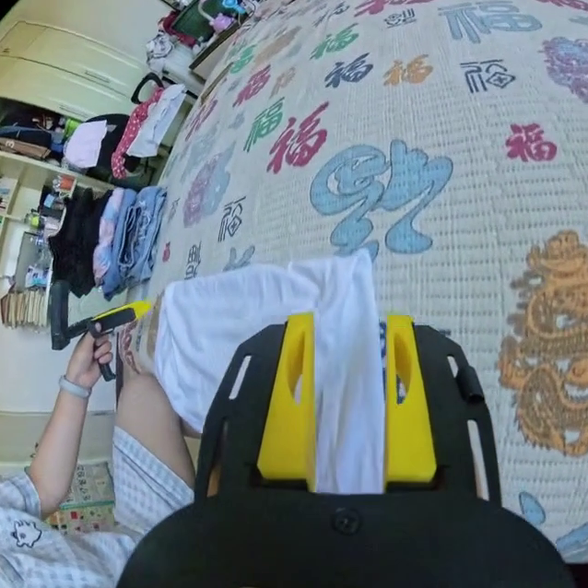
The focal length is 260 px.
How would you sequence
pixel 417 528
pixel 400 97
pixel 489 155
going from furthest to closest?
1. pixel 400 97
2. pixel 489 155
3. pixel 417 528

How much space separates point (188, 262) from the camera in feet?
1.568

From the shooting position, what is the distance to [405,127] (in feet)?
0.715

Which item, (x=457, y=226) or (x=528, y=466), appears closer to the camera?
(x=528, y=466)

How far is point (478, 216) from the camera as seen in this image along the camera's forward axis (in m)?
0.162

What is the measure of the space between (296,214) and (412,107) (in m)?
0.177

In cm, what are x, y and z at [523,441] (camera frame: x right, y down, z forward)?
(14.9, 9.8, 10.8)

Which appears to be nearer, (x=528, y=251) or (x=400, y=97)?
(x=528, y=251)

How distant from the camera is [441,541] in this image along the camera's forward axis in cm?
3.0

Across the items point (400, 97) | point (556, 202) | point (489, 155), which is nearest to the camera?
point (556, 202)

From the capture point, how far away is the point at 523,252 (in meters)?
0.134

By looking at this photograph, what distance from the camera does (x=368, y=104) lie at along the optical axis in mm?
256

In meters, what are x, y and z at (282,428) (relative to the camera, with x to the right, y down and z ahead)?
(-0.004, 0.038, 0.068)

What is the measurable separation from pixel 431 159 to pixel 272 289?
0.657 ft

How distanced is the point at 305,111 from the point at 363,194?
8.07 inches

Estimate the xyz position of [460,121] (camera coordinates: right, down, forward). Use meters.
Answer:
(0.145, -0.169, 0.180)

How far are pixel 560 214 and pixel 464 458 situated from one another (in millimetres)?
191

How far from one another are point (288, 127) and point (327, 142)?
0.344 feet

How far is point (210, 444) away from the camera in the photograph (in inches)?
2.59

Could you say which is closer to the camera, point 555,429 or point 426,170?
point 555,429

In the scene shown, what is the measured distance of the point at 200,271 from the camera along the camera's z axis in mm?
436

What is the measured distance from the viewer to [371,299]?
8.00 inches

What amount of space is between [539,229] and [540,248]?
0.015m
